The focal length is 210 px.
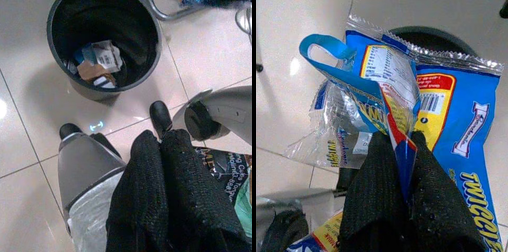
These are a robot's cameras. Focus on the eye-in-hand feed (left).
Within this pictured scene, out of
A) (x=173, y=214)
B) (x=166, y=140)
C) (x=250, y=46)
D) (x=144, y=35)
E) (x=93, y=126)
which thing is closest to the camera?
(x=173, y=214)

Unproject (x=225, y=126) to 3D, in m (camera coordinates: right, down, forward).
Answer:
(0.170, 0.001, 0.354)

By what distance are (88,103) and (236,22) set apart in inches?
27.62

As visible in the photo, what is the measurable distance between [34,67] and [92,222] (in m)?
0.632

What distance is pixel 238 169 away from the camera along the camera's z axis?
96mm

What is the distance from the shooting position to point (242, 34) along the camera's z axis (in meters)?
0.866

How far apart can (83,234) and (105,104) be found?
0.584m

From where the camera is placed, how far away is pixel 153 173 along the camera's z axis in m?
0.065

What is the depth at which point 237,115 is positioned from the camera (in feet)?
1.014

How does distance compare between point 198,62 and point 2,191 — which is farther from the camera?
point 198,62

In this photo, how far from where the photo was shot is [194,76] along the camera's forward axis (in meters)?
0.804

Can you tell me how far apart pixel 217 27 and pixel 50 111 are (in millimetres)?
716

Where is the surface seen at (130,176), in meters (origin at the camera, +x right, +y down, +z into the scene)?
(0.002, 0.016, 0.067)

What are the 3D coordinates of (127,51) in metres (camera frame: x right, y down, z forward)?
(0.004, -0.236, 0.680)

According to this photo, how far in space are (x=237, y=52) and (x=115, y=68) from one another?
54.6 centimetres

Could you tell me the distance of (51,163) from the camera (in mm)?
673

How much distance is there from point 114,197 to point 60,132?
644 millimetres

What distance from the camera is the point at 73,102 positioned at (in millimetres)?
696

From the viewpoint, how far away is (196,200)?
57 millimetres

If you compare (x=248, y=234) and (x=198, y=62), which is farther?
(x=198, y=62)

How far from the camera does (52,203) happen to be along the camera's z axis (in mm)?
667

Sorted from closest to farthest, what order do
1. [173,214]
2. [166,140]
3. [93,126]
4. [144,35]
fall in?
1. [173,214]
2. [166,140]
3. [144,35]
4. [93,126]
